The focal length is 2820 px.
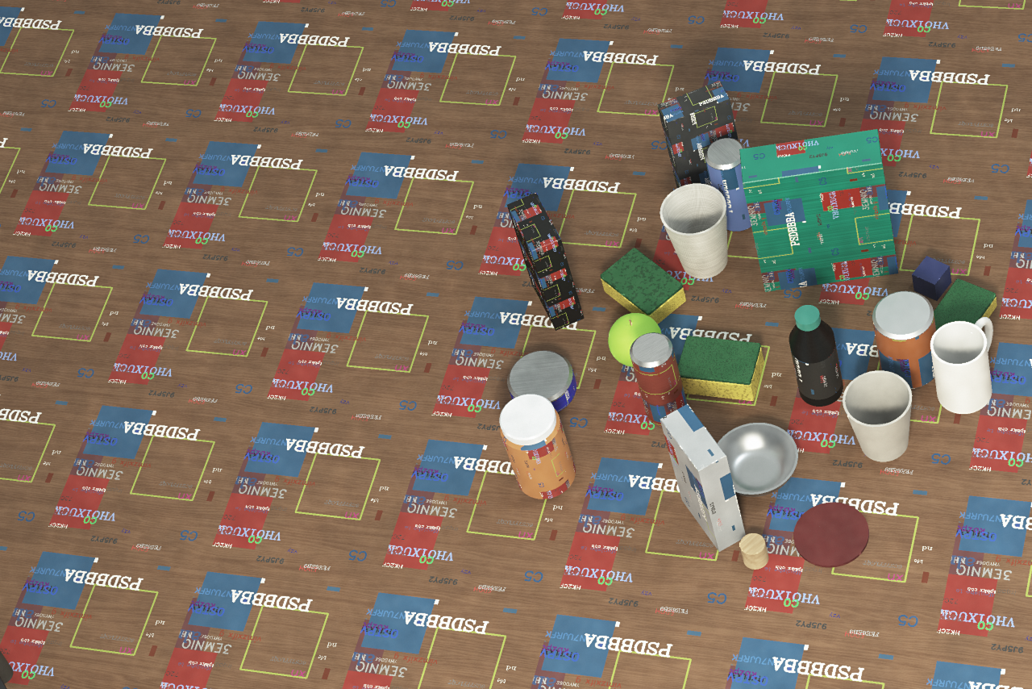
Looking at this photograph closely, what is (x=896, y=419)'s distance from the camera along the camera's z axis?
3346 mm

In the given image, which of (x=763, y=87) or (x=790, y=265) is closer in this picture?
(x=790, y=265)

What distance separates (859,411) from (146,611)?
91.8 cm

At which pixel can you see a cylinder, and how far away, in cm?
(754,551), 334.4 cm

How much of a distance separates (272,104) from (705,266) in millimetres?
736

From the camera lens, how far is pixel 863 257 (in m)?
3.565

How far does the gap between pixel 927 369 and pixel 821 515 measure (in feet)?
0.762

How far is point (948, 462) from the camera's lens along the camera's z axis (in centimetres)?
340.5

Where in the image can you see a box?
(546,260)

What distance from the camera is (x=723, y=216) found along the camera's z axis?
3568 millimetres

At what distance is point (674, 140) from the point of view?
11.907 ft

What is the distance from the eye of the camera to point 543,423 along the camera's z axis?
339.6 centimetres

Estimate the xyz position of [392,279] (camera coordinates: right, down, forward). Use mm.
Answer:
(-165, -87, 3754)

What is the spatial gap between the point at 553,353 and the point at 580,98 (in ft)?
1.529

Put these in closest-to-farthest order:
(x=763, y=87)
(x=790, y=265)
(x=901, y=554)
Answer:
(x=901, y=554)
(x=790, y=265)
(x=763, y=87)

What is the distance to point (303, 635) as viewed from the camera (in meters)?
3.441

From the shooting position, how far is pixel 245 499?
3.583 metres

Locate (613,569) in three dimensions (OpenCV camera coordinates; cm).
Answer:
(11.9, 27.3, 340.8)
